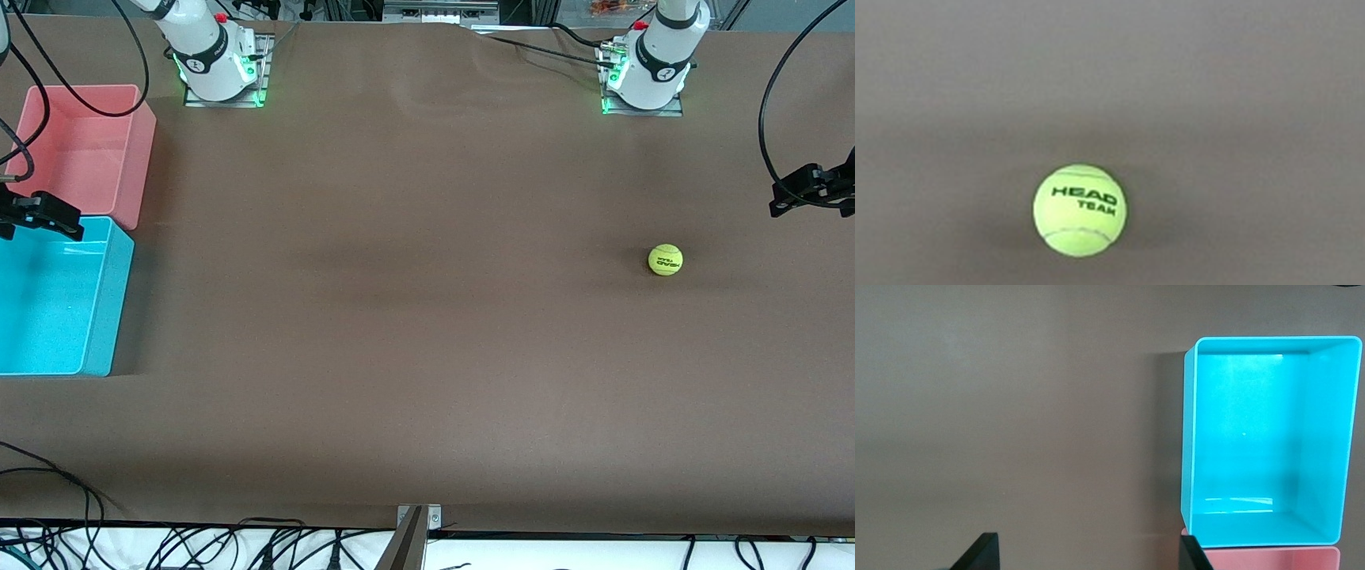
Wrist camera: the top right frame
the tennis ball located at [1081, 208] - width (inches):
2.7
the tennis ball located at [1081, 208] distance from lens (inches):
21.0
